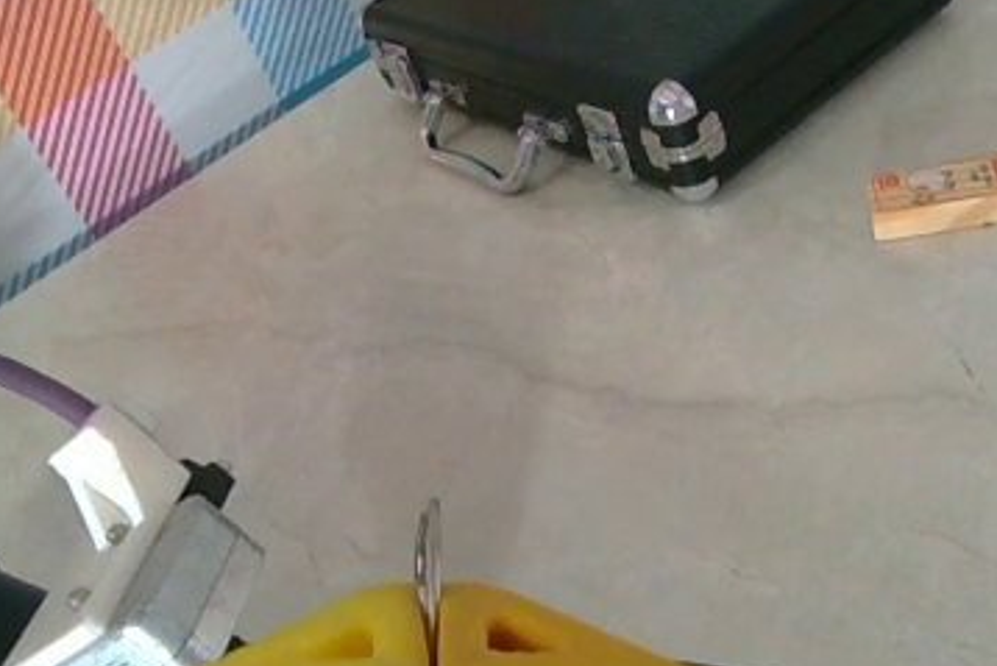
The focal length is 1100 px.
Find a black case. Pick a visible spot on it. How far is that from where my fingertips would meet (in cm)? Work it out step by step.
Where the fingertips would meet: at (433, 650), depth ≈ 9.3 cm
Black case: at (647, 23), depth ≈ 54.4 cm
Ahead = object depth - fingertip depth = 54.4 - 9.3 = 45.1 cm
Right of the fingertips ≈ 11.4 cm
Down from the fingertips ≈ -14.1 cm
Straight-line distance = sqrt(ahead^2 + right^2 + down^2) = sqrt(45.1^2 + 11.4^2 + (-14.1)^2) = 48.6 cm
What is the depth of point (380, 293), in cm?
56.6
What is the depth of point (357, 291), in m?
0.576
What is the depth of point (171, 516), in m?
0.258
